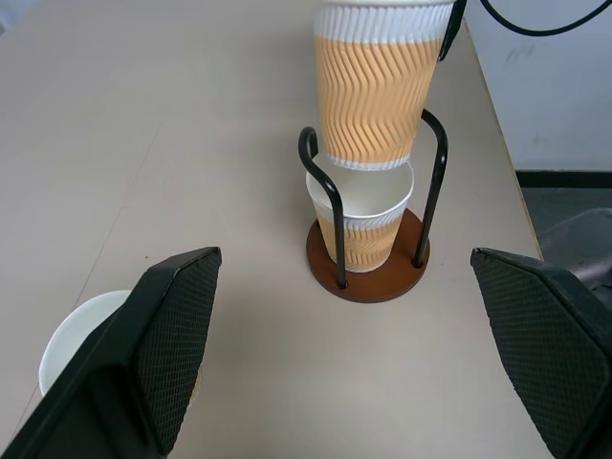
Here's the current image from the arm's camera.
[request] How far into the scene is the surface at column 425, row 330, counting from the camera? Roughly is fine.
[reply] I'd say 11 inches.
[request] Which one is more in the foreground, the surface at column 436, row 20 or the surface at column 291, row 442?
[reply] That's the surface at column 436, row 20.
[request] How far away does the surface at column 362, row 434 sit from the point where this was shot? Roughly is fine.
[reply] About 10 inches.
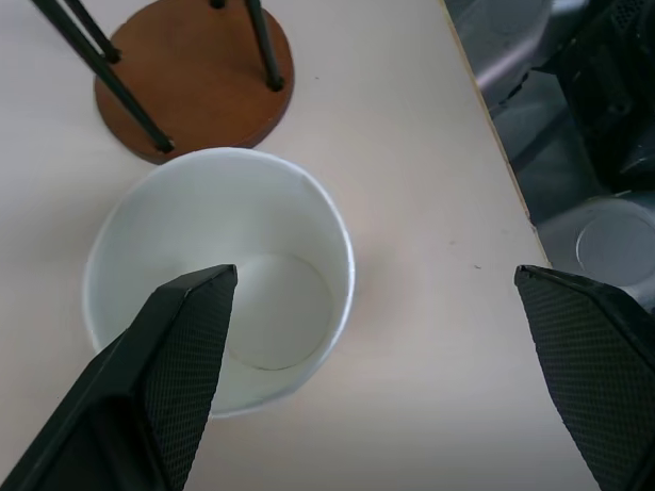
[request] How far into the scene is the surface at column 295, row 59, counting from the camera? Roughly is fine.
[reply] I'd say 9 inches.
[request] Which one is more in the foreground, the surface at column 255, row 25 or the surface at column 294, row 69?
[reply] That's the surface at column 255, row 25.
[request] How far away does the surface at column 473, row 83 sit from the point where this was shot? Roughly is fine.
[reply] About 9 inches.
